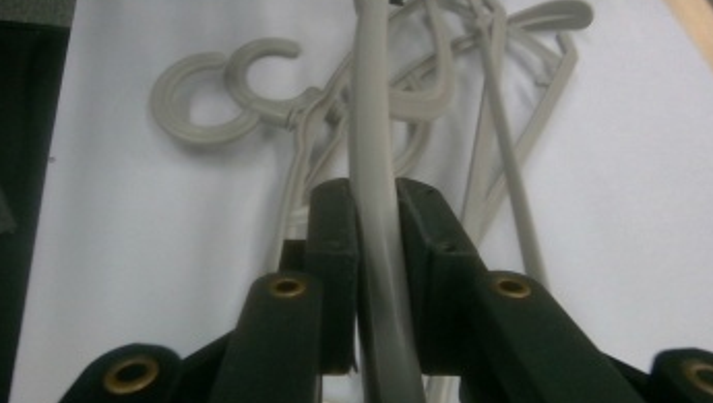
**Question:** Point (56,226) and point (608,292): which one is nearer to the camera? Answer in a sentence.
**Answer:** Of point (56,226) and point (608,292), the shallower in depth is point (56,226).

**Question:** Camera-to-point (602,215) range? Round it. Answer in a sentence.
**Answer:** As far as I can tell, point (602,215) is 29 cm from the camera.

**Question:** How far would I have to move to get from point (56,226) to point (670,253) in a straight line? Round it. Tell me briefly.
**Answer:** The 3D distance between point (56,226) and point (670,253) comes to 35 cm.

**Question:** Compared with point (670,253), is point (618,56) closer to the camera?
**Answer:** no

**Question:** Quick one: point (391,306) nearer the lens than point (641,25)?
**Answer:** yes

